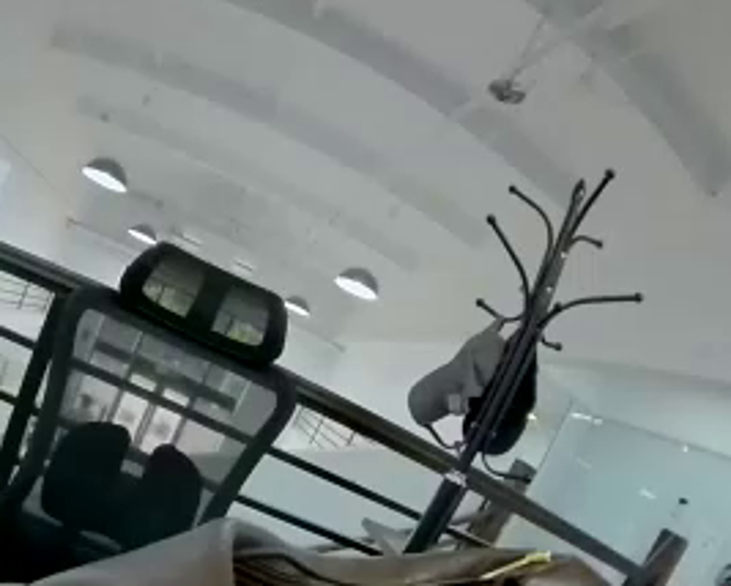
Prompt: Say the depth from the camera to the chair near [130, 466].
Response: 0.642 metres

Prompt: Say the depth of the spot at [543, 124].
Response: 3.437 metres

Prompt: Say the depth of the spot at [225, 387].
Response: 0.789 metres

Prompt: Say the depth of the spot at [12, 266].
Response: 0.867 metres

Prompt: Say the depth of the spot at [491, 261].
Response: 4.655 metres

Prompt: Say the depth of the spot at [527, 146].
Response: 3.684 metres

